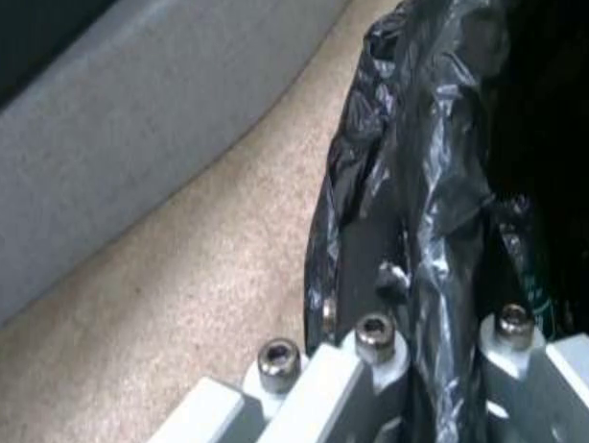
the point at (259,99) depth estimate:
60 cm
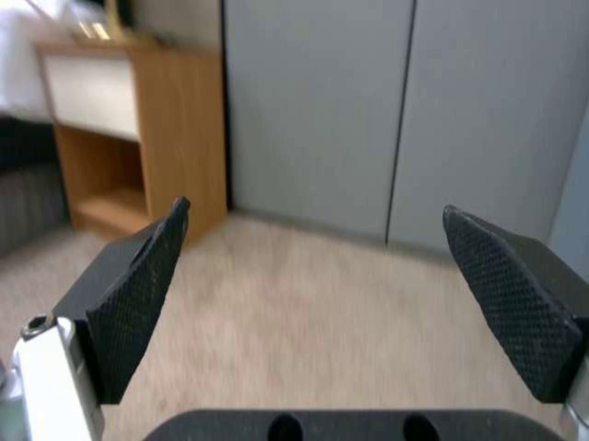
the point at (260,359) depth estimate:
57 cm
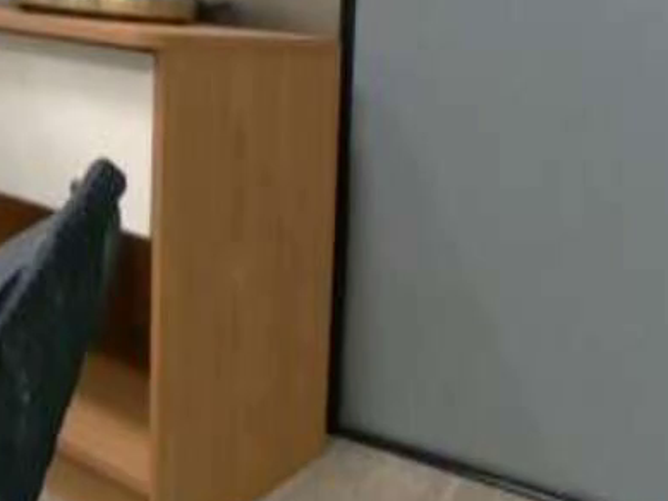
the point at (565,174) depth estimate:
100 cm
